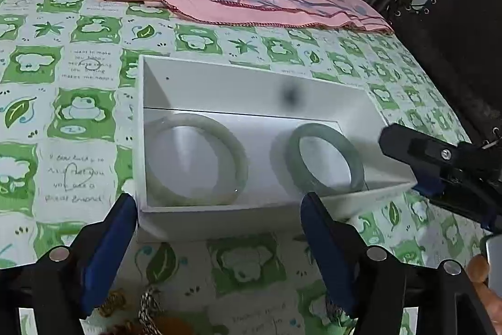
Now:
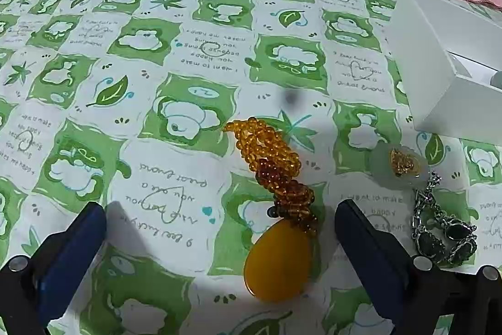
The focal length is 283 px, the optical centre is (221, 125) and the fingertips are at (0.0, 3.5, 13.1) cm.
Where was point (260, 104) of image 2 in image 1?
out of view
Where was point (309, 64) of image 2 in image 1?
[19, 178]
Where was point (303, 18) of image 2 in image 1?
[31, 109]
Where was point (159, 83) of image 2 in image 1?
out of view
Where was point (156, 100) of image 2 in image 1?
out of view
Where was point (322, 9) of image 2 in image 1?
[59, 90]
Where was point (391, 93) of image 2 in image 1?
[110, 201]
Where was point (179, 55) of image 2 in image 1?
out of view
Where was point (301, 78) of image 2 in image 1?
[8, 199]
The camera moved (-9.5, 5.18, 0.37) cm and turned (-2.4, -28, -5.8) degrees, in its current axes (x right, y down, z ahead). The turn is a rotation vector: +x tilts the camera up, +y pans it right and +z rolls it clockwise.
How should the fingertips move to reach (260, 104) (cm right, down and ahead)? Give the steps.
Same point in image 1: out of view, so can't triangulate
Depth by eye ~ 14.4 cm
Right of the camera = (x - centre x) * depth / focal length = (260 - 221) * 14.4 / 283 = 2.0 cm
Down from the camera = (y - centre y) * depth / focal length = (104 - 125) * 14.4 / 283 = -1.1 cm
Offset = (right, down, depth) - fingertips = (2.0, -1.1, 14.4) - (0.0, 3.5, 13.1) = (2.0, -4.6, 1.3) cm
Between the fingers? no
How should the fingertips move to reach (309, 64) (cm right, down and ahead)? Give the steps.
Same point in image 1: (19, 178)
Lens distortion: too large to triangulate
Depth by eye ~ 16.1 cm
Right of the camera ~ 5.3 cm
Down from the camera ~ -3.6 cm
Offset = (right, down, depth) - fingertips = (5.3, -3.6, 16.1) - (0.0, 3.5, 13.1) = (5.3, -7.1, 3.0) cm
Between the fingers? no
